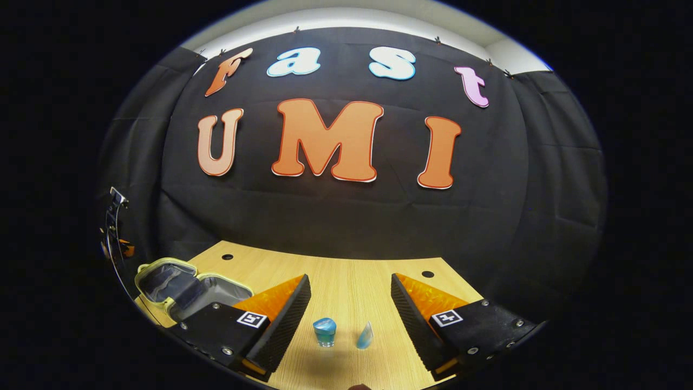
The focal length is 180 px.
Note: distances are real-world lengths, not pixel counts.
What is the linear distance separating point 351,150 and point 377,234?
353mm

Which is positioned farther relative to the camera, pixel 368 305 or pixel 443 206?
pixel 443 206

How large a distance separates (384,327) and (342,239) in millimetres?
393

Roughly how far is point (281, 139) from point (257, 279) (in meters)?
0.543

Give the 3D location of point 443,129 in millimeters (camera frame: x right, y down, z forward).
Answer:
(335, -287, 510)

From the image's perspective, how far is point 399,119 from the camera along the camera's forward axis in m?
0.504

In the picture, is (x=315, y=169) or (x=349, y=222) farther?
(x=349, y=222)

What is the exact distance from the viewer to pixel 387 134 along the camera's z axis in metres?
0.519

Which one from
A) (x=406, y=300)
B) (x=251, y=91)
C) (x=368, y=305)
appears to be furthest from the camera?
(x=251, y=91)

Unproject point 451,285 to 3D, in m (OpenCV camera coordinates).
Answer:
(0.372, 0.352, 0.489)

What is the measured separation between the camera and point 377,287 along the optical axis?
513 mm

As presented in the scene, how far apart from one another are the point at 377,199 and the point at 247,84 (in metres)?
0.742

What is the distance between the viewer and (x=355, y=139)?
519 millimetres

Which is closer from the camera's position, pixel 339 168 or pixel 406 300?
pixel 406 300

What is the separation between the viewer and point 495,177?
55.7cm

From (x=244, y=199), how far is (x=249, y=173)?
0.117 metres

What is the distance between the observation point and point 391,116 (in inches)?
19.71

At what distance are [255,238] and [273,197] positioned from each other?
244mm

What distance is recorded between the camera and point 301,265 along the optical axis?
60.6 cm

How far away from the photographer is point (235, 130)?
1.659 feet

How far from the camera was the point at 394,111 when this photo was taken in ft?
1.629

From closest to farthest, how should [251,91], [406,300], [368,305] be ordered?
[406,300], [368,305], [251,91]

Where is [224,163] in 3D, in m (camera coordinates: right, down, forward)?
(-0.488, -0.165, 0.543)
